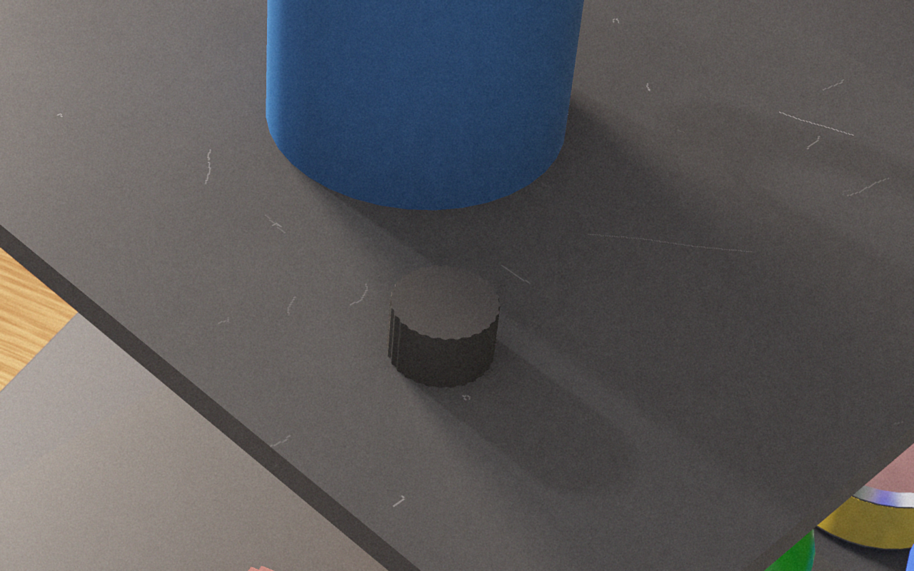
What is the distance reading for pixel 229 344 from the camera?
400 mm

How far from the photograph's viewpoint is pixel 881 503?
2.624 feet

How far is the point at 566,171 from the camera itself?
45.1 centimetres

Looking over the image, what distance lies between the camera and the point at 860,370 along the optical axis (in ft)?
1.34

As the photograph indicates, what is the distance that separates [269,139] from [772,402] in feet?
0.43

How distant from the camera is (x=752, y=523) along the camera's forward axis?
1.228ft

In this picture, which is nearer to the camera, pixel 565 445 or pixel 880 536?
pixel 565 445

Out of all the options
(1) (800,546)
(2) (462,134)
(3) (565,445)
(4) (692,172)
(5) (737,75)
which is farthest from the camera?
(1) (800,546)

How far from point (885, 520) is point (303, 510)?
0.31 meters

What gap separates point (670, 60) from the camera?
487mm

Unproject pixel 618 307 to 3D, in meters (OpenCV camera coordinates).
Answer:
(0.034, 0.005, 0.417)

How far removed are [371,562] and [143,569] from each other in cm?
6.6

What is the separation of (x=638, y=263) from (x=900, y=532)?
1.383 feet

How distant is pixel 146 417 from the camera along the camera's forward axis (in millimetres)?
610

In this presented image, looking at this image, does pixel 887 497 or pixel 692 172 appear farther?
pixel 887 497

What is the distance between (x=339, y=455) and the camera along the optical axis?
379mm

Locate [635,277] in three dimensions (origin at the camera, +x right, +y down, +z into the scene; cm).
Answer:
(3.9, -0.2, 42.5)
